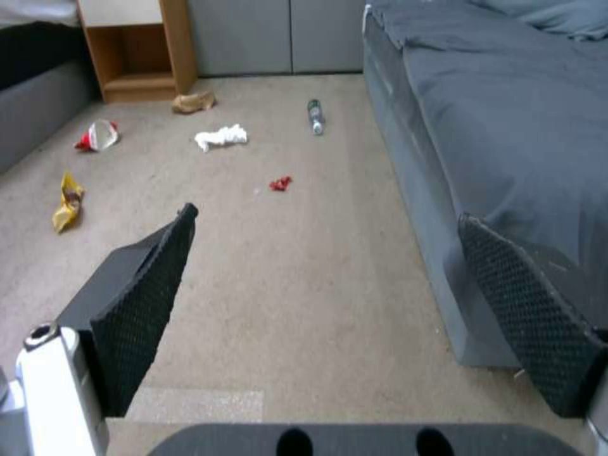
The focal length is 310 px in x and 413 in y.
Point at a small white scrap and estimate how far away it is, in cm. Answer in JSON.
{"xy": [228, 135], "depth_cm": 118.5}
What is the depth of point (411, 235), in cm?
77.3
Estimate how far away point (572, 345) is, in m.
0.072
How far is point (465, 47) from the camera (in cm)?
73.0
